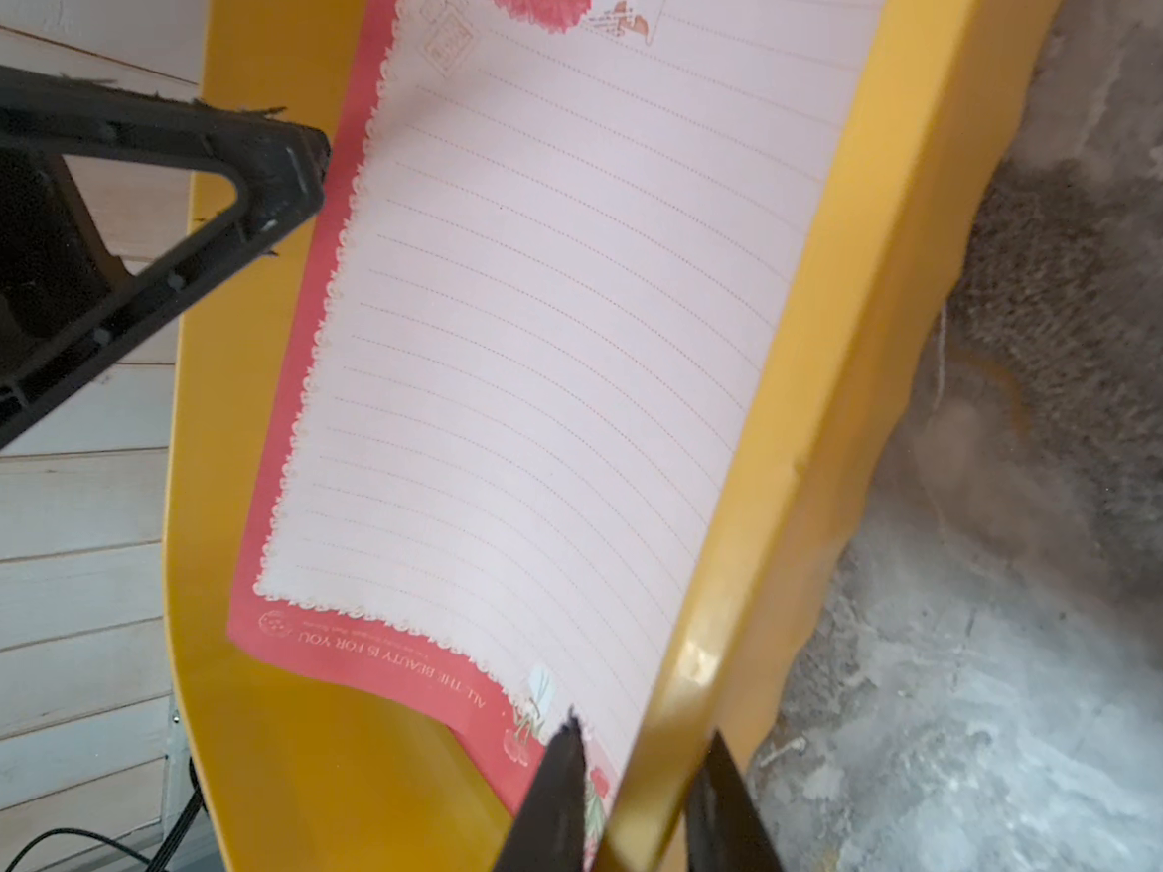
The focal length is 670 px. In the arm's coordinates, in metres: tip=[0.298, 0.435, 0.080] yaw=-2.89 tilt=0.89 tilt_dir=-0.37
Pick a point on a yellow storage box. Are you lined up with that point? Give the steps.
Yellow storage box: at (364, 831)
Where the gripper would land if lowered straight down: (850, 656)
Offset right in the picture ≈ -0.148 m
Offset up in the picture ≈ -0.083 m
Picture right, in the arm's axes = (cos(yaw), sin(yaw)) = (cos(-2.89), sin(-2.89)) = (-0.969, -0.249)
Picture up, in the arm's axes = (-sin(yaw), cos(yaw)) = (0.249, -0.969)
Move = offset right * picture right + offset up * picture up = -0.148 * (-0.969, -0.249) + (-0.083) * (0.249, -0.969) = (0.123, 0.117) m
Goal = tip + move = (0.298, 0.435) + (0.123, 0.117) = (0.421, 0.552) m
Length of the move = sqrt(0.123^2 + 0.117^2) = 0.170 m
Lined up (within 0.02 m)? 0.170 >= 0.02, so no
